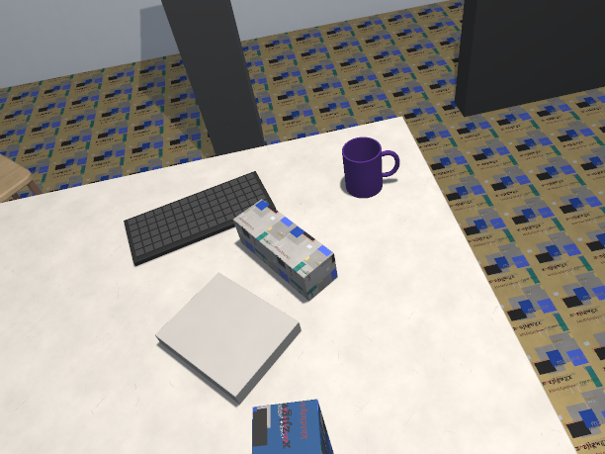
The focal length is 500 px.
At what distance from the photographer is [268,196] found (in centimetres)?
106.4

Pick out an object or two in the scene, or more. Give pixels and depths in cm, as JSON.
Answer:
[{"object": "box", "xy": [287, 248], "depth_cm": 88.4}, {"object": "keyboard", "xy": [192, 218], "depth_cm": 104.9}, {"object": "mug", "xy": [368, 172], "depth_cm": 98.6}]

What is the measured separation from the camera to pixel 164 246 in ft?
3.313

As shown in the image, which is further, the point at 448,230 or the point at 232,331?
the point at 448,230

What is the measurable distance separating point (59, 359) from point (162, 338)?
19.6 cm

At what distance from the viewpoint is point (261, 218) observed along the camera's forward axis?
0.943 meters

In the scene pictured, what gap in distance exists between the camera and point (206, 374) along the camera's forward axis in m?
0.792

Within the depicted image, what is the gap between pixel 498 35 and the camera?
224.4 centimetres

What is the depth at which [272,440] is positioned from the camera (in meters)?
0.525

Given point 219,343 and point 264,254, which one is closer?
point 219,343

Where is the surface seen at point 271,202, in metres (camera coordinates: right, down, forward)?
(-0.065, -0.052, 1.050)

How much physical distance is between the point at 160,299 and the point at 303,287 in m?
0.278

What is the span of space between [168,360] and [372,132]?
0.679 m

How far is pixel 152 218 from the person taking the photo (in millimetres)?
1066

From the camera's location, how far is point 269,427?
0.535m

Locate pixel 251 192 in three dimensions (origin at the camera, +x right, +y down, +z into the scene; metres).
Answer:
(-0.108, -0.074, 1.075)

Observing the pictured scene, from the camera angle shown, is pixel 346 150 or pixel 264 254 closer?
pixel 264 254

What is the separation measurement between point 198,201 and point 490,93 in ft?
6.260
